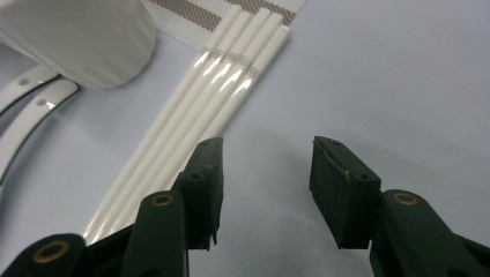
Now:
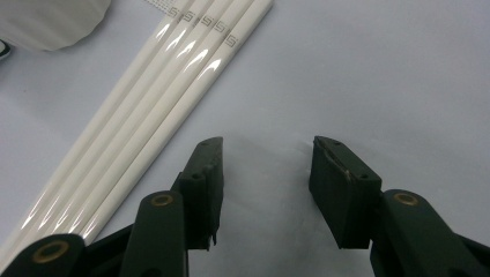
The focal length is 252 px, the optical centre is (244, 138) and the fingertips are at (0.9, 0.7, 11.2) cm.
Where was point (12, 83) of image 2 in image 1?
[80, 115]
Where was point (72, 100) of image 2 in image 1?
[125, 127]
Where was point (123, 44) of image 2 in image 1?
[165, 79]
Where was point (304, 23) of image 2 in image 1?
[318, 51]
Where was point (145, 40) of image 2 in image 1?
[182, 75]
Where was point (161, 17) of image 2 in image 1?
[195, 56]
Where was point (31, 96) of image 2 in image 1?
[94, 125]
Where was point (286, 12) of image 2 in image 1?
[301, 42]
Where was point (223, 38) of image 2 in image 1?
[246, 70]
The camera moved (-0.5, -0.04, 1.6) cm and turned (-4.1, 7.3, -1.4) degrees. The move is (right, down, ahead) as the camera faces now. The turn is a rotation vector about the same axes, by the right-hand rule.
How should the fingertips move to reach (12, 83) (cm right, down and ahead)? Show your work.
Match in image 1: (80, 115)
Lens distortion: small
Without the rotation = (80, 115) rotated by (4.1, -7.3, 1.4) degrees = (29, 89)
Shift in x = 29 - 12 = 17 px
Pixels from centre = 29 - 244 = -215 px
Depth = (focal length * move right - pixels from centre * move ahead) / shift = (252 * (-0.5) - (-215) * 1.6) / 17 = (-126 - (-344)) / 17 = 218 / 17 = 12.8 cm
Right of the camera = (x - centre x) * depth / focal length = (12 - 244) * 12.8 / 252 = -11.8 cm
Down from the camera = (y - centre y) * depth / focal length = (83 - 138) * 12.8 / 252 = -2.8 cm
From the fingertips = (right, down, depth) - fingertips = (-11.8, -2.8, 12.8) - (0.9, 0.7, 11.2) = (-12.7, -3.5, 1.6) cm
Is that point where the fingertips would close? no
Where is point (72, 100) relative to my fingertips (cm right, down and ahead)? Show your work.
Match in image 1: (125, 127)
Lens distortion: small
Without the rotation = (125, 127) rotated by (4.1, -7.3, 1.4) degrees = (83, 104)
Shift in x = 83 - 72 = 11 px
Pixels from centre = 83 - 244 = -161 px
Depth = (focal length * move right - pixels from centre * move ahead) / shift = (252 * (-0.5) - (-161) * 1.6) / 11 = (-126 - (-257.6)) / 11 = 131.6 / 11 = 12.0 cm
Right of the camera = (x - centre x) * depth / focal length = (72 - 244) * 12.0 / 252 = -8.2 cm
Down from the camera = (y - centre y) * depth / focal length = (100 - 138) * 12.0 / 252 = -1.8 cm
From the fingertips = (right, down, depth) - fingertips = (-8.2, -1.8, 12.0) - (0.9, 0.7, 11.2) = (-9.1, -2.5, 0.8) cm
Is that point where the fingertips would close? no
